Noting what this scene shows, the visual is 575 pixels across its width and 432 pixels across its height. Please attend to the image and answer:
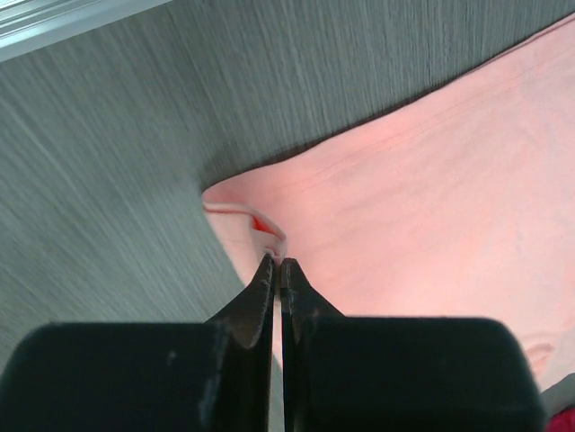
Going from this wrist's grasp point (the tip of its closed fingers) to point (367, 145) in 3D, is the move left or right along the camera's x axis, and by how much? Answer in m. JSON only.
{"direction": "right", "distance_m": 0.055}

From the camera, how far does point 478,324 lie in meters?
0.034

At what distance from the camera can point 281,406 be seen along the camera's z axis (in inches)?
2.61

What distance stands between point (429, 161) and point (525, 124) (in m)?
0.090

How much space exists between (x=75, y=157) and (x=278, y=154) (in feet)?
0.351

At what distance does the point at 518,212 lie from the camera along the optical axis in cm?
32.4

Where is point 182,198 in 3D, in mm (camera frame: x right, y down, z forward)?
(-61, -11, 205)

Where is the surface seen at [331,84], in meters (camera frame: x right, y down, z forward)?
(0.025, -0.077, 0.202)

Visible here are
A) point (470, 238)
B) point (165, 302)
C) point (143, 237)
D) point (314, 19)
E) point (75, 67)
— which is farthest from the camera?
point (470, 238)

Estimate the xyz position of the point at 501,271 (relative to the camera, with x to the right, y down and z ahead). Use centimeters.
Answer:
(22.2, 5.5, 36.3)

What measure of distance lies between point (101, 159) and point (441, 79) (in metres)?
0.209

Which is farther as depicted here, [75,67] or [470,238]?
[470,238]

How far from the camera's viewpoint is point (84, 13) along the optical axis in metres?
0.148

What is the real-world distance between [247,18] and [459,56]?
139mm

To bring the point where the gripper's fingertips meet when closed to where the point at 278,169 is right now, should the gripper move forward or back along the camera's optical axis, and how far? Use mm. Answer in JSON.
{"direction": "forward", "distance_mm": 67}

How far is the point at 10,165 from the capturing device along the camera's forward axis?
0.546ft

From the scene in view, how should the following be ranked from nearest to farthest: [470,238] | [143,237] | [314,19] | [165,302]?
[314,19] < [143,237] < [165,302] < [470,238]

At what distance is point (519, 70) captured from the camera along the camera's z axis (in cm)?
24.3

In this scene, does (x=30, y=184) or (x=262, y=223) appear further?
(x=262, y=223)

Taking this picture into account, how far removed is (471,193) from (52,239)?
0.973ft

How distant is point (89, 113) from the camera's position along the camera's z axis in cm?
16.7

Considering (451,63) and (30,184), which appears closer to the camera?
(30,184)

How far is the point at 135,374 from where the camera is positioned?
0.099 feet

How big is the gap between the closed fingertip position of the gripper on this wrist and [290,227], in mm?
93

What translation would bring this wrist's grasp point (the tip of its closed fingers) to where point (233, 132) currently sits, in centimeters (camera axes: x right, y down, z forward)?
(-2.7, -6.6, 4.7)

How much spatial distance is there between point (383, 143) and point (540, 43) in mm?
129

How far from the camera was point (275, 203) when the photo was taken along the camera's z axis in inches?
8.95
